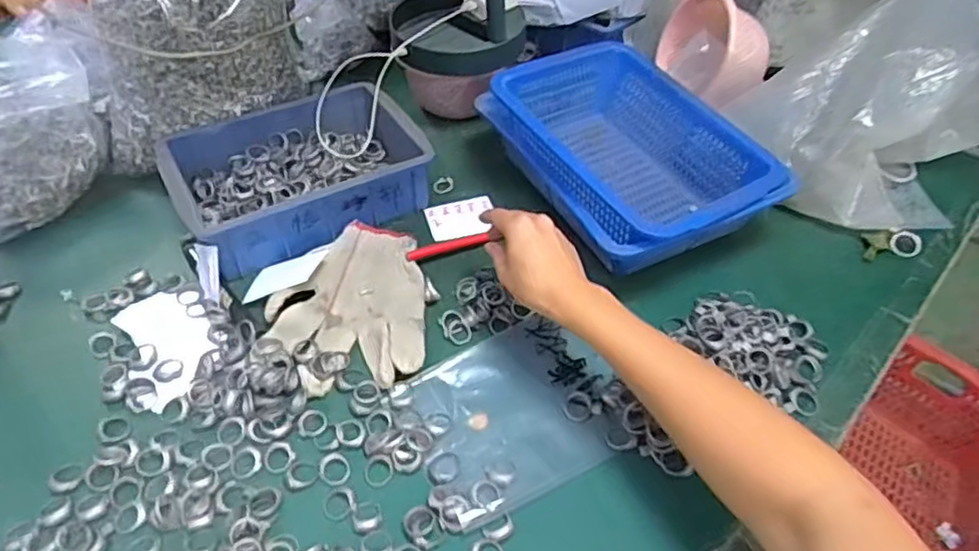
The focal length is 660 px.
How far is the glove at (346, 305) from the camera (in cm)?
60.2
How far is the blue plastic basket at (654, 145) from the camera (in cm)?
68.4
